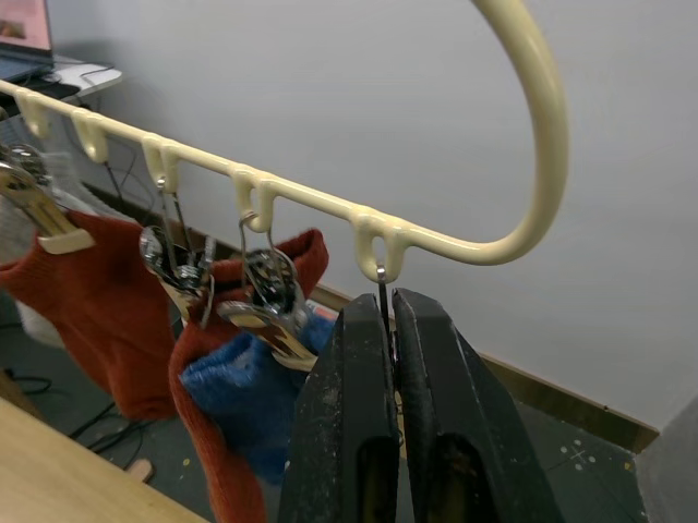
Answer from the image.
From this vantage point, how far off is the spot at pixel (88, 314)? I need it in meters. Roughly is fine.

0.21m

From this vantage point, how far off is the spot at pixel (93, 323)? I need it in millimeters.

219mm

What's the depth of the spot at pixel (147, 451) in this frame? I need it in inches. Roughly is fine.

37in

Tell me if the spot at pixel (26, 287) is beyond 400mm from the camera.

no

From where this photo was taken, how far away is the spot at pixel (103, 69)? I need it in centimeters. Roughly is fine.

96cm

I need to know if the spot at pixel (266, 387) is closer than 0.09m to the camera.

no

